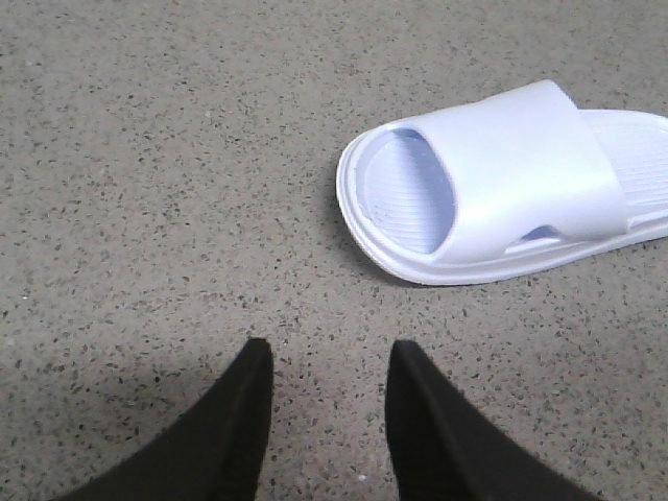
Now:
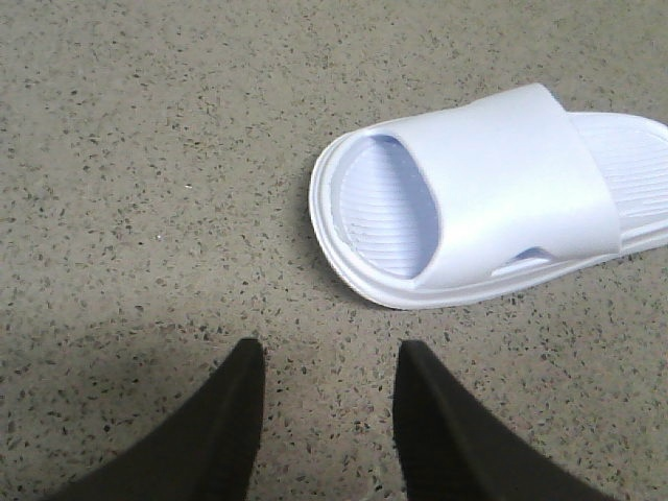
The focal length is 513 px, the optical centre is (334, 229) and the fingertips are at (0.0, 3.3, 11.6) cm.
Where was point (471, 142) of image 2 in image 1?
[485, 131]
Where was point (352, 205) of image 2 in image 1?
[376, 190]
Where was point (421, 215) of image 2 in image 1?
[439, 202]
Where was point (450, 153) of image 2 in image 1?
[465, 142]
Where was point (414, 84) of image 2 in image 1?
[434, 88]
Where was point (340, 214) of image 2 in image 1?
[365, 197]
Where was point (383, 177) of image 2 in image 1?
[404, 168]
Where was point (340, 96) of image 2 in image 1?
[365, 99]
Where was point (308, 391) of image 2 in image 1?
[335, 356]
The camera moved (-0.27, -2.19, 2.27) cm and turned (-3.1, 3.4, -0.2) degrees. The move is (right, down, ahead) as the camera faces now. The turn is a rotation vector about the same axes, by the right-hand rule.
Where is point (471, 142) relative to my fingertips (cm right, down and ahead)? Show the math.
In image 1: (485, 131)
Lens distortion: small
With the camera's turn undone = (485, 131) rotated by (3.1, -3.4, 0.2) degrees = (454, 104)
Shift in y = 104 - 142 = -38 px
Pixels from centre = 104 - 229 = -125 px
Depth = (focal length * move down - pixels from centre * move ahead) / shift = (513 * (-2.19) - (-125) * 2.27) / (-38) = (-1123.47 - (-283.75)) / (-38) = -839.72 / (-38) = 22.1 cm
Right of the camera = (x - centre x) * depth / focal length = (471 - 334) * 22.1 / 513 = 5.9 cm
Down from the camera = (y - centre y) * depth / focal length = (142 - 229) * 22.1 / 513 = -3.7 cm
From the fingertips = (right, down, depth) - fingertips = (5.9, -3.7, 22.1) - (0.0, 3.3, 11.6) = (5.9, -7.0, 10.5) cm
Is that point where the fingertips would close? no
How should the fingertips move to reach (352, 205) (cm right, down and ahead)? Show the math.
In image 1: (376, 190)
Lens distortion: small
With the camera's turn undone = (376, 190) rotated by (3.1, -3.4, 0.2) degrees = (346, 162)
Shift in y = 162 - 205 = -43 px
Pixels from centre = 162 - 229 = -67 px
Depth = (focal length * move down - pixels from centre * move ahead) / shift = (513 * (-2.19) - (-67) * 2.27) / (-43) = (-1123.47 - (-152.09)) / (-43) = -971.38 / (-43) = 22.6 cm
Right of the camera = (x - centre x) * depth / focal length = (352 - 334) * 22.6 / 513 = 0.8 cm
Down from the camera = (y - centre y) * depth / focal length = (205 - 229) * 22.6 / 513 = -1.1 cm
From the fingertips = (right, down, depth) - fingertips = (0.8, -1.1, 22.6) - (0.0, 3.3, 11.6) = (0.8, -4.4, 11.0) cm
Is that point where the fingertips would close? no
